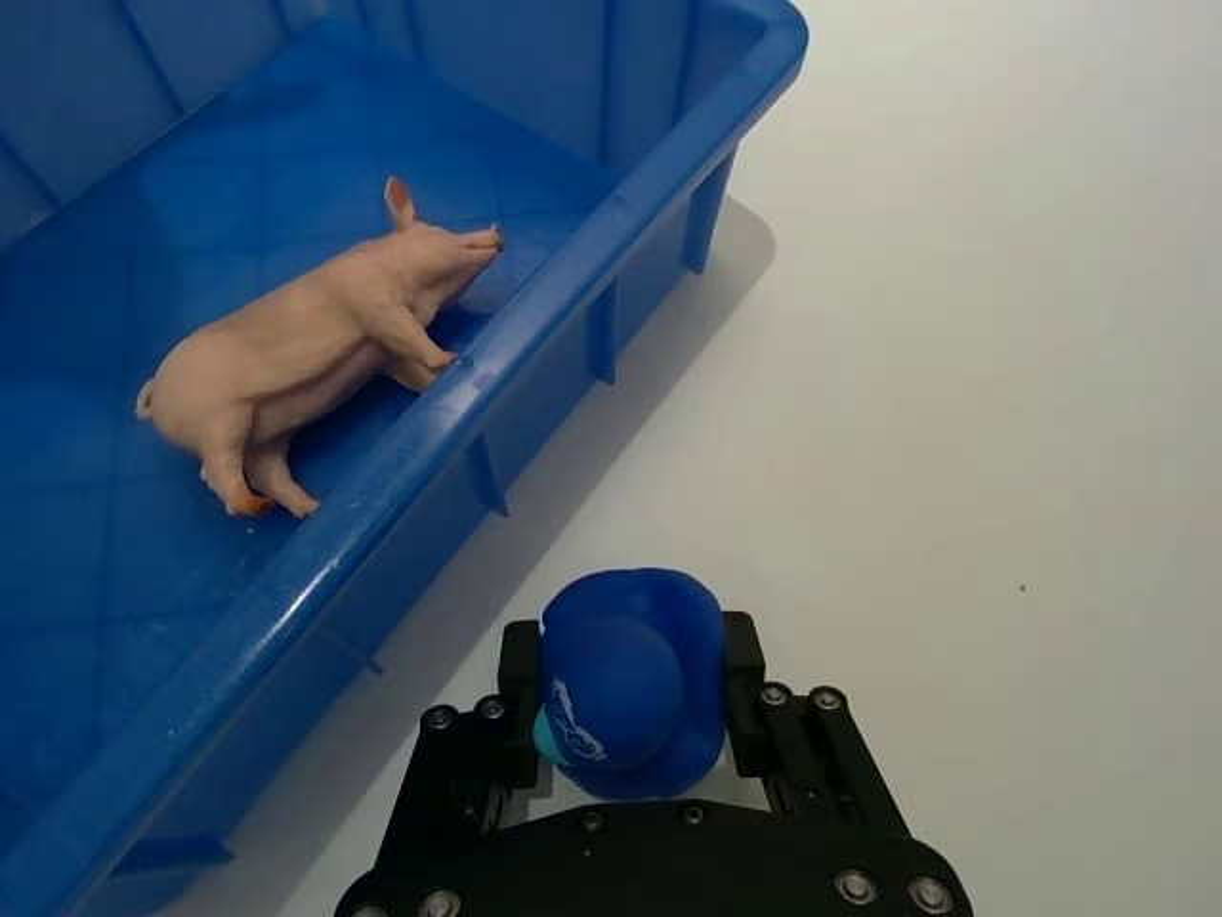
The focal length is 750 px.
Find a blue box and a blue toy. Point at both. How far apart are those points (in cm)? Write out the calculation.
Blue box: pixel (197, 151), depth ≈ 22.9 cm
Blue toy: pixel (631, 725), depth ≈ 14.1 cm
Offset in the image plane ≈ 19.4 cm
Depth offset = 22.9 − 14.1 = 8.8 cm
Distance = √(offset in the image plane² + depth offset²) = √(19.4² + 8.8²) = 21.3 cm
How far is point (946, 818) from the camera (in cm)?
16.7
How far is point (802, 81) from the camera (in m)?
0.263
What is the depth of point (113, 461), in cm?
18.8
